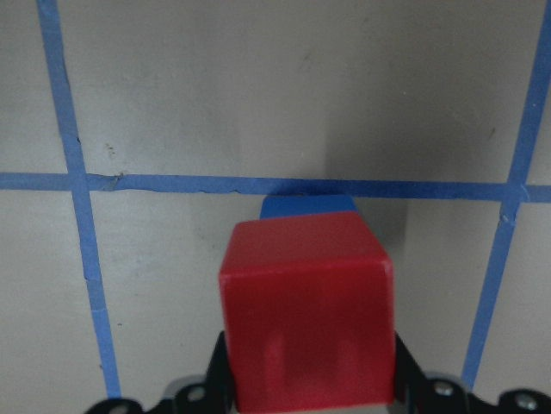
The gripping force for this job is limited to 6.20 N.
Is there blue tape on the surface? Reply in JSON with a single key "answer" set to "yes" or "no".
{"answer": "yes"}

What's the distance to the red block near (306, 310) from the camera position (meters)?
0.118

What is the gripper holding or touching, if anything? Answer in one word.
Block

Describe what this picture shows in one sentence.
A black gripper holds a red block above a light surface marked with lines of blue tape, with a blue object partly hidden behind the block.

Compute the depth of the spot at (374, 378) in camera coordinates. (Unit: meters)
0.123

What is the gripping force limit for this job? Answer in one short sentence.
The gripping force limit is 6.20 N.

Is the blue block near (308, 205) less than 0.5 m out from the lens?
yes

